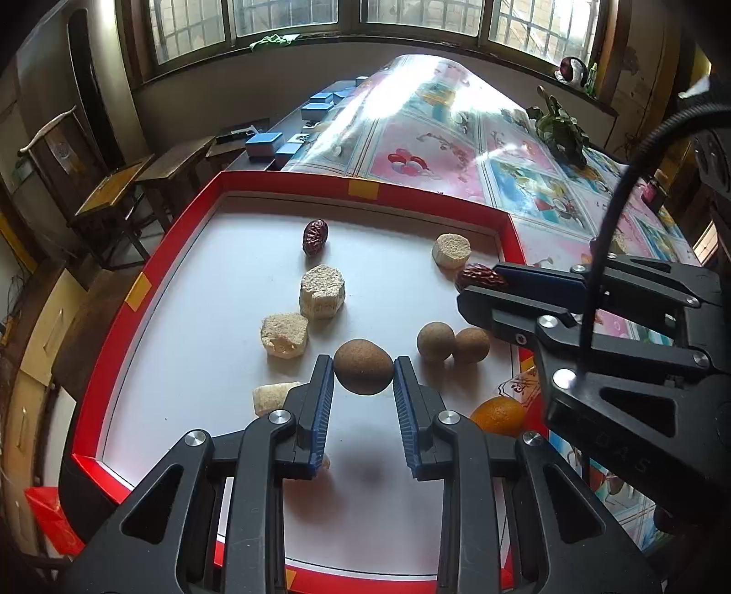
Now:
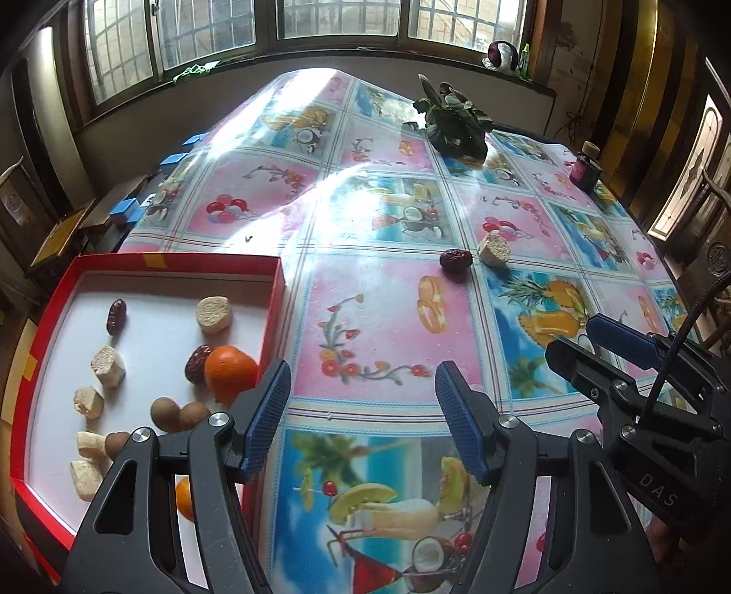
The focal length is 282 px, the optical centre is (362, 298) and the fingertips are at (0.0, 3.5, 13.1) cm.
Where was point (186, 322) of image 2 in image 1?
[415, 255]
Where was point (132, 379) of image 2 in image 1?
[356, 310]
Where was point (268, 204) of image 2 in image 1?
[444, 169]
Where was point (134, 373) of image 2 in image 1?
[358, 303]
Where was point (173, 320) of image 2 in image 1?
[397, 251]
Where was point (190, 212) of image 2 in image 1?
[370, 156]
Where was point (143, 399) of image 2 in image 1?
[381, 331]
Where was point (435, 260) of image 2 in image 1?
[585, 244]
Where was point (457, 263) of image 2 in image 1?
[602, 249]
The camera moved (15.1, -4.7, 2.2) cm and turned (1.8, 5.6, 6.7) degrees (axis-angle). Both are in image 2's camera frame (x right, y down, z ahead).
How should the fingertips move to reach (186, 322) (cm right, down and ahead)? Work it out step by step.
Match in image 1: (415, 255)
Lens distortion: too large to triangulate
Depth ≈ 18.7 cm
Right of the camera ≈ -13.6 cm
Down from the camera ≈ 1.8 cm
Offset = (right, down, depth) - fingertips = (-13.6, 1.8, 18.7) - (0.0, 3.5, 13.1) = (-13.6, -1.7, 5.6) cm
Between the fingers? no
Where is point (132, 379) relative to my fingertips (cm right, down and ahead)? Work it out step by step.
Match in image 1: (356, 310)
Lens distortion: too large to triangulate
Depth ≈ 15.2 cm
Right of the camera ≈ -17.1 cm
Down from the camera ≈ 6.0 cm
Offset = (right, down, depth) - fingertips = (-17.1, 6.0, 15.2) - (0.0, 3.5, 13.1) = (-17.1, 2.5, 2.1) cm
Between the fingers? no
